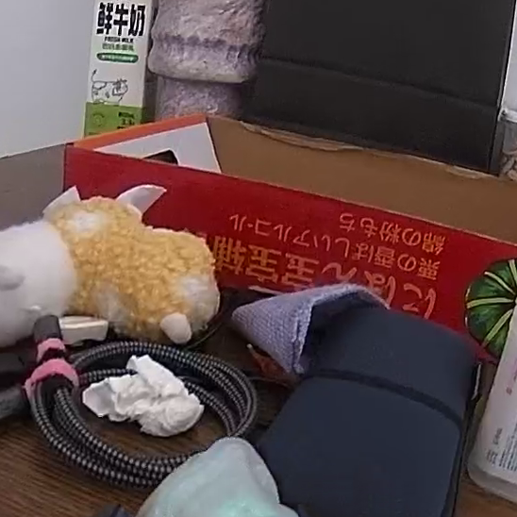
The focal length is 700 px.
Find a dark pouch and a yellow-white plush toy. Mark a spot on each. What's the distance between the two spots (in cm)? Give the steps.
Dark pouch: pixel (367, 441), depth ≈ 23.5 cm
Yellow-white plush toy: pixel (90, 258), depth ≈ 32.7 cm
Gap in the image plane ≈ 13.4 cm
Depth gap = 32.7 - 23.5 = 9.2 cm
Total distance = √(gap in the image plane² + depth gap²) = √(13.4² + 9.2²) = 16.3 cm
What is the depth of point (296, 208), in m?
0.380
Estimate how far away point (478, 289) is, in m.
0.360
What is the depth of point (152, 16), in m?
0.748
